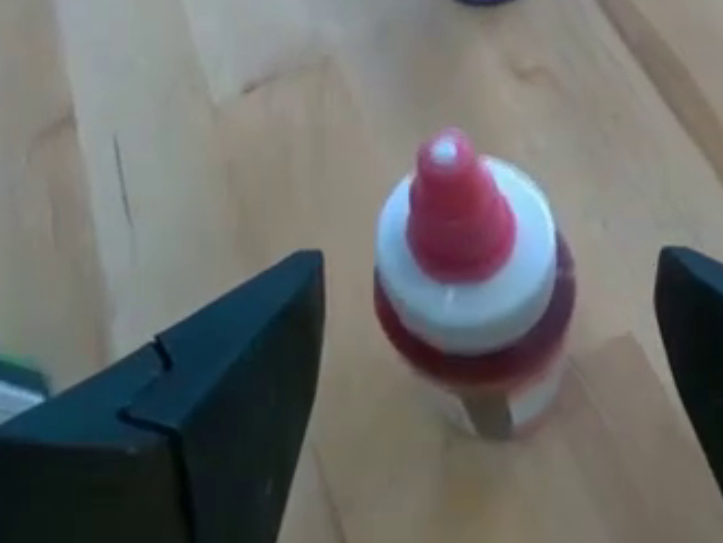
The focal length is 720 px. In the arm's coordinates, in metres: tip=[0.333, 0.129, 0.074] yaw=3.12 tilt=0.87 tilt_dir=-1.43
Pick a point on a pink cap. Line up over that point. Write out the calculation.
Pink cap: at (462, 223)
Spot straight below the gripper: (510, 289)
Offset right in the picture ≈ -0.003 m
Offset up in the picture ≈ 0.001 m
Picture right, in the arm's axes = (cos(yaw), sin(yaw)) = (cos(3.12), sin(3.12)) = (-1.000, 0.022)
Picture up, in the arm's axes = (-sin(yaw), cos(yaw)) = (-0.022, -1.000)
Move = offset right · picture right + offset up · picture up = -0.003 · (-1.000, 0.022) + 0.001 · (-0.022, -1.000) = (0.003, -0.001) m
New position = tip + move = (0.333, 0.129) + (0.003, -0.001) = (0.336, 0.128) m
Distance to move = √(0.003² + (-0.001)²) = 0.003 m
Lined up already (within 0.02 m)? 0.003 < 0.02, so yes
